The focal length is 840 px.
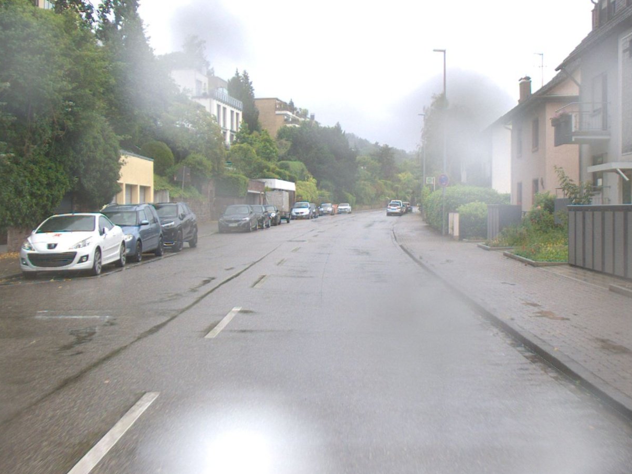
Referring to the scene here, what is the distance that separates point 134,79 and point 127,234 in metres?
33.8

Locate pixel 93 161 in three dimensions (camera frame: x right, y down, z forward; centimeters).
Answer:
(-836, -271, 3192)

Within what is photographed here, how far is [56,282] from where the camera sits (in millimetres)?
18961

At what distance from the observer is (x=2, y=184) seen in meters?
24.4

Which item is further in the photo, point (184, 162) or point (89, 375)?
point (184, 162)

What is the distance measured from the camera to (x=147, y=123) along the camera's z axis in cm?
6303

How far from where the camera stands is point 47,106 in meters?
25.8

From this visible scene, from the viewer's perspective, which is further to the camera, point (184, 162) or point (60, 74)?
point (184, 162)

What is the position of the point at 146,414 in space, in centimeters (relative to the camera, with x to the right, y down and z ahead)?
(-132, 132, 668)

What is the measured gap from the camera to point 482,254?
24.4m

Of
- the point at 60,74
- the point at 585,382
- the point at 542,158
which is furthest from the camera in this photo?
the point at 542,158

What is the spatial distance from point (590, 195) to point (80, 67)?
19.2 metres

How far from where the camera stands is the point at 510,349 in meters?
9.66

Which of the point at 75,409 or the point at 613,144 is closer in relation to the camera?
the point at 75,409

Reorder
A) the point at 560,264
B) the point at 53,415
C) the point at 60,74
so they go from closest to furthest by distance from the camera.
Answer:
the point at 53,415, the point at 560,264, the point at 60,74

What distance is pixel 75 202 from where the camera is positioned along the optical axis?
33403mm

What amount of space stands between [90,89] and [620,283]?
1996 centimetres

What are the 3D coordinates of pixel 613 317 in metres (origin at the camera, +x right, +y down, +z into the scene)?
(4.03, 1.05, 11.38)

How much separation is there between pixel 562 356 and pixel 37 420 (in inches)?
201

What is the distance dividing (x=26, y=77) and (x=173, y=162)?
3335 centimetres

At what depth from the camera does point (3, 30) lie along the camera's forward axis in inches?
948

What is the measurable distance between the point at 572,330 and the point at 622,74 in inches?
721

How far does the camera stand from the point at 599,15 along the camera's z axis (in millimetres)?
31742
